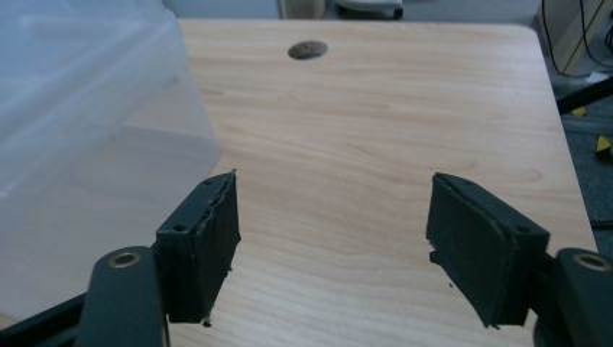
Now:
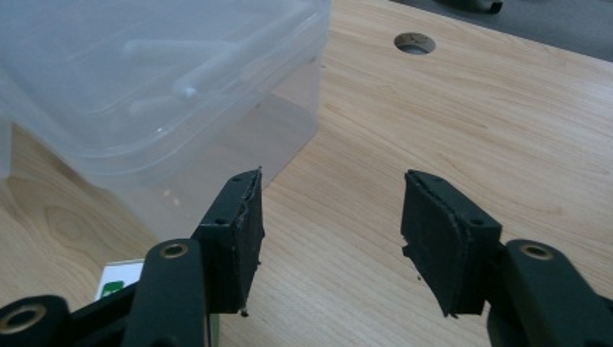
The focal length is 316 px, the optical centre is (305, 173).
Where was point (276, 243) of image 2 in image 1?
hidden
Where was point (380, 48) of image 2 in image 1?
[275, 62]
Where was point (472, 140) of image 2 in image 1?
[377, 122]
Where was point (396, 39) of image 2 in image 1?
[291, 51]
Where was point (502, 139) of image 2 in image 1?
[406, 113]
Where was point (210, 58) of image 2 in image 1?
[16, 96]
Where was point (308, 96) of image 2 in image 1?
[190, 120]
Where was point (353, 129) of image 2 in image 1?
[258, 144]
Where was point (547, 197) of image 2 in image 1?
[459, 155]
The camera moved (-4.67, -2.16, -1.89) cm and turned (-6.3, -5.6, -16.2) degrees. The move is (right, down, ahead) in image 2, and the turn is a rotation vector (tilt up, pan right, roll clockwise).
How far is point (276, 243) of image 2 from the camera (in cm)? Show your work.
Same point in image 1: hidden, so can't triangulate
Depth by eye ~ 22.5 cm
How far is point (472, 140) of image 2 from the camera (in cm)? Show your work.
Same point in image 1: (377, 122)
Lens distortion: small
Without the rotation = (377, 122) rotated by (6.3, 5.6, 16.2) degrees = (429, 112)
Parallax in x = 429 - 472 = -43 px
Pixels from centre = 429 - 305 = 124 px
Depth = (focal length * move right - pixels from centre * move ahead) / parallax = (316 * (-4.67) - 124 * (-1.89)) / (-43) = (-1475.72 - (-234.36)) / (-43) = -1241.36 / (-43) = 28.9 cm
